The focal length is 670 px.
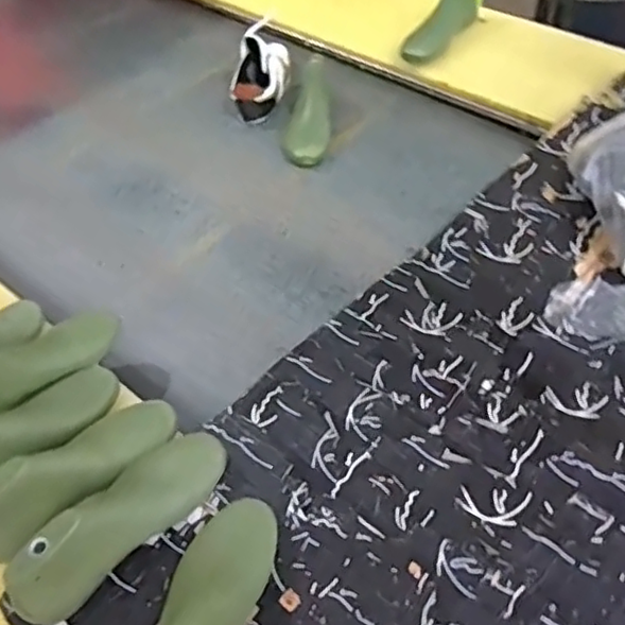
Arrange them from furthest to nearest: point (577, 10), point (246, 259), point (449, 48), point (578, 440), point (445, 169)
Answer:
point (577, 10) → point (449, 48) → point (445, 169) → point (246, 259) → point (578, 440)

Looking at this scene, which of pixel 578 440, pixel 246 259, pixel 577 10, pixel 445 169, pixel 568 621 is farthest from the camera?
pixel 577 10

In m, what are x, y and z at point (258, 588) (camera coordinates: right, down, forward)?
(-0.047, 0.241, 0.579)

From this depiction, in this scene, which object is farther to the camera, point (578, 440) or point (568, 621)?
point (578, 440)

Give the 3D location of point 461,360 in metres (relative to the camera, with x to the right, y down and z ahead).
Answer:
(0.168, 0.055, 0.763)

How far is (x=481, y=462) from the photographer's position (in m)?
0.679

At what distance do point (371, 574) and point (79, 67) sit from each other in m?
1.147

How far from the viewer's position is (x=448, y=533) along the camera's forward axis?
0.628m

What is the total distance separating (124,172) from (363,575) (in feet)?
2.537

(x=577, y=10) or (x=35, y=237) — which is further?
(x=577, y=10)

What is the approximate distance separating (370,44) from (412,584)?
989mm

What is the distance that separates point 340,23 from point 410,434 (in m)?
0.910

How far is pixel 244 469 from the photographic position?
68.1 cm

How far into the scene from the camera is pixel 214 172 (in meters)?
1.101

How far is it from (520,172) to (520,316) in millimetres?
273

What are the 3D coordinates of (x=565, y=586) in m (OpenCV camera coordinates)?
(0.225, 0.245, 0.596)

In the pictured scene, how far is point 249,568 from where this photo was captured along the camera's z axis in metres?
0.574

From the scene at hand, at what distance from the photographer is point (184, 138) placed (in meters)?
1.164

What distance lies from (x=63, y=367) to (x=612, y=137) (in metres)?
0.743

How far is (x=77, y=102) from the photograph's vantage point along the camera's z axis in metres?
1.279

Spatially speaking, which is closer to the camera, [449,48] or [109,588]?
[109,588]

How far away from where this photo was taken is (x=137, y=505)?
23.34 inches

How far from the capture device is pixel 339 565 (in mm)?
614
